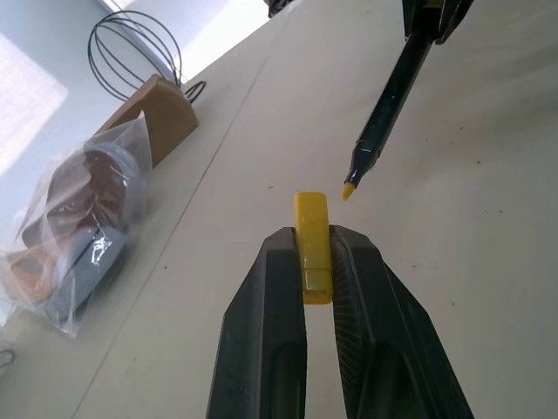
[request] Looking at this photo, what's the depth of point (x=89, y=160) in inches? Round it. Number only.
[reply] 15
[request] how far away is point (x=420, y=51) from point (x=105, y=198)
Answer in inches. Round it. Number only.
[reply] 14
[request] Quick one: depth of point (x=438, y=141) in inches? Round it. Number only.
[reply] 7
